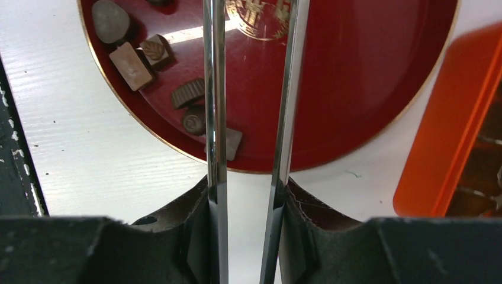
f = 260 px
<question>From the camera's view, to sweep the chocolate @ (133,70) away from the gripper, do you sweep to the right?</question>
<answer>No</answer>
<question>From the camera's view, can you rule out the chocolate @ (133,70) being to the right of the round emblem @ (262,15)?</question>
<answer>Yes</answer>
